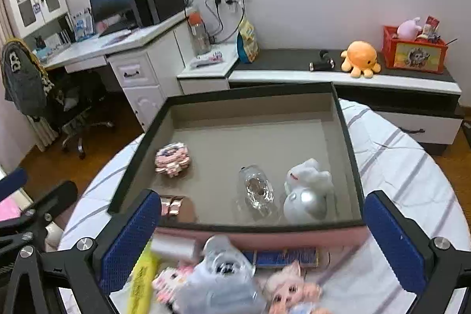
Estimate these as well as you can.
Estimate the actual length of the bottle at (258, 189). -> 0.064 m
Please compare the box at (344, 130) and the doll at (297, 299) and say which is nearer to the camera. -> the doll
